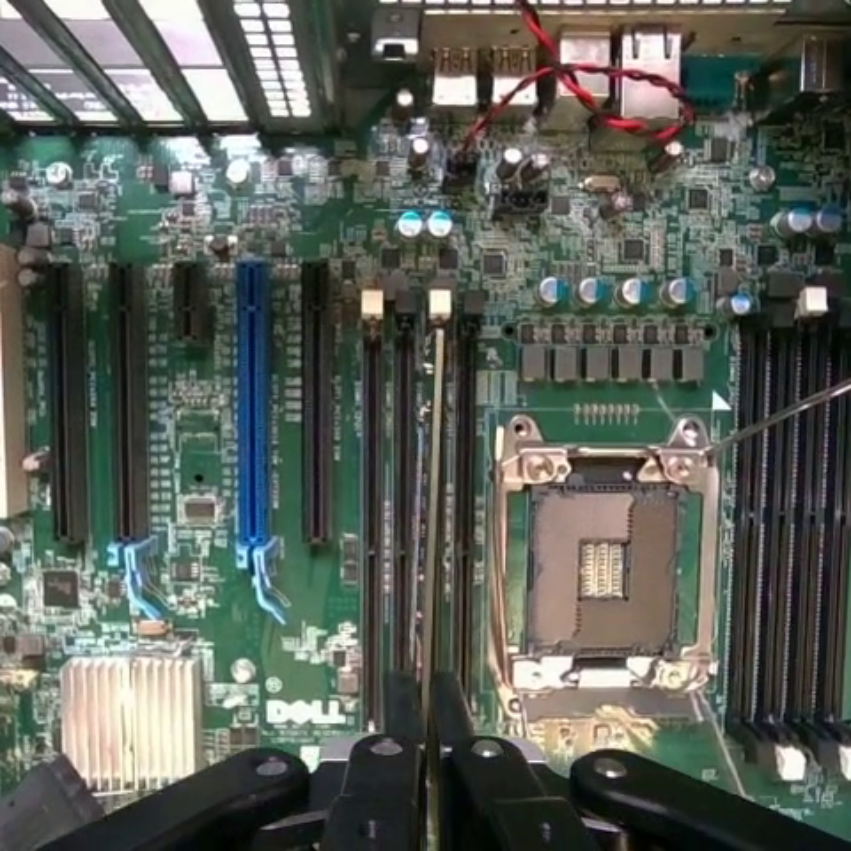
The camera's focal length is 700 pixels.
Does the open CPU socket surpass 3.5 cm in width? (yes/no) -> Yes.
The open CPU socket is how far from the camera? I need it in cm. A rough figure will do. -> 24 cm.
